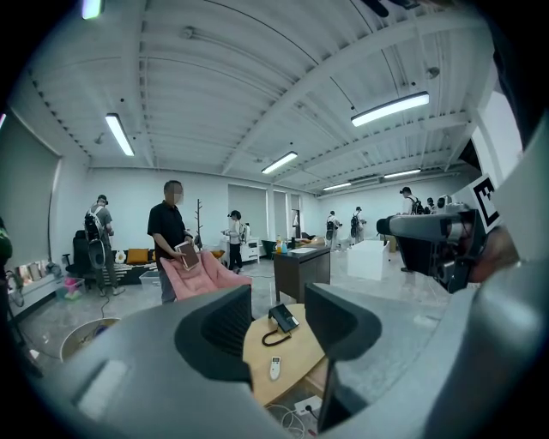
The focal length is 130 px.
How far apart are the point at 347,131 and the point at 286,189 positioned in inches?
132.44

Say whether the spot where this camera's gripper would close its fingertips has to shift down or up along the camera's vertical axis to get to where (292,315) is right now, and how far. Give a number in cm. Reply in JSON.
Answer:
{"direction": "down", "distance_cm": 57.6}

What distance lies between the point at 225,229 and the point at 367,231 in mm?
5215

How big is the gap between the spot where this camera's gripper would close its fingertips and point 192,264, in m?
1.338

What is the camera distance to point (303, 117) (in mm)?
1769

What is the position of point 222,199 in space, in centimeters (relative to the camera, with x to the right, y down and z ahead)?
(-157.3, -65.4, 362.2)

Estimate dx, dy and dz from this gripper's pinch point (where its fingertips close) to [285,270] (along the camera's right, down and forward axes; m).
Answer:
(0.107, 0.566, 1.462)

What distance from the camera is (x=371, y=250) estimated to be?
6.873 feet

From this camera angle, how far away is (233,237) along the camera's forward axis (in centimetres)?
291.3

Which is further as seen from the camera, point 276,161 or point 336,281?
point 276,161

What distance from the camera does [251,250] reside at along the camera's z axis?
11.951 feet

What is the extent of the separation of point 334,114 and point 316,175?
2.803 meters

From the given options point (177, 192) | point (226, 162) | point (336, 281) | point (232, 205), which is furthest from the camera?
point (232, 205)

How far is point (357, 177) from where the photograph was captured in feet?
12.727

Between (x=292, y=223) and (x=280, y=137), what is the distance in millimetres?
3645

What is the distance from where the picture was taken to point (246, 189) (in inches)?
166.42

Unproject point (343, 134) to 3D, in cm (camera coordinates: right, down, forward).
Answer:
(133.8, -173.9, 211.5)

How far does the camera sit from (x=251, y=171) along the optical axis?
12.722 feet

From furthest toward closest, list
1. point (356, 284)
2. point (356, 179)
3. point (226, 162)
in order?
point (356, 179)
point (226, 162)
point (356, 284)

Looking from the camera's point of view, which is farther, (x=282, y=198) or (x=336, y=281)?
(x=282, y=198)

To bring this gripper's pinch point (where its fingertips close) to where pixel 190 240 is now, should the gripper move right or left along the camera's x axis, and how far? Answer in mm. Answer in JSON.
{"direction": "left", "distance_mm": 928}

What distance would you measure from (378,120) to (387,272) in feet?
9.764

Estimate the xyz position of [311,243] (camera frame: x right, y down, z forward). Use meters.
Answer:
(1.227, 0.774, 4.330)

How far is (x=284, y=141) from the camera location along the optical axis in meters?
2.468

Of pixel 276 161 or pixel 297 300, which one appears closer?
pixel 297 300

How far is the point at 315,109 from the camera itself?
156.9 centimetres

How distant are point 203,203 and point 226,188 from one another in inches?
33.07
